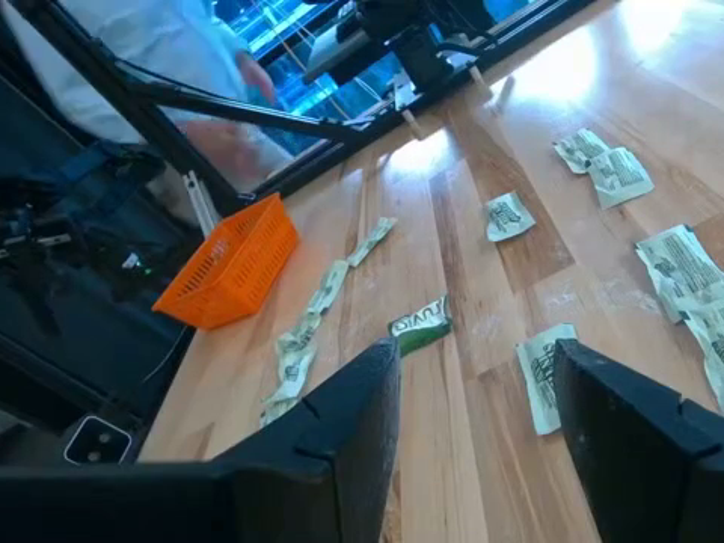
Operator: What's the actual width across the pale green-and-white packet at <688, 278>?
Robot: around 3.1 centimetres
